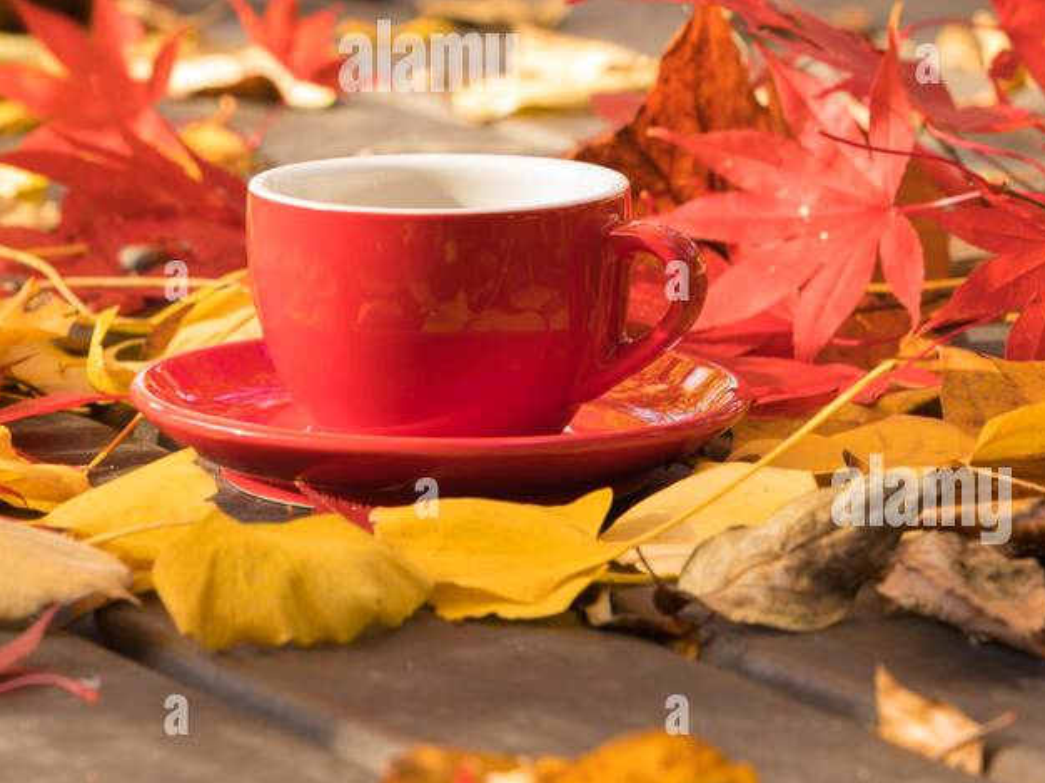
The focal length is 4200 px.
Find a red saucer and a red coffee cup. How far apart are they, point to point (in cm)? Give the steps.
Red saucer: pixel (396, 464), depth ≈ 97.5 cm
Red coffee cup: pixel (454, 287), depth ≈ 98.8 cm
Difference in the image plane ≈ 4.3 cm
Depth difference = 98.8 − 97.5 = 1.3 cm
Total distance = √(difference in the image plane² + depth difference²) = √(4.3² + 1.3²) = 4.5 cm
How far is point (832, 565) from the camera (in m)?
0.915
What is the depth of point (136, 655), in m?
0.908
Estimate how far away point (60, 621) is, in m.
0.919
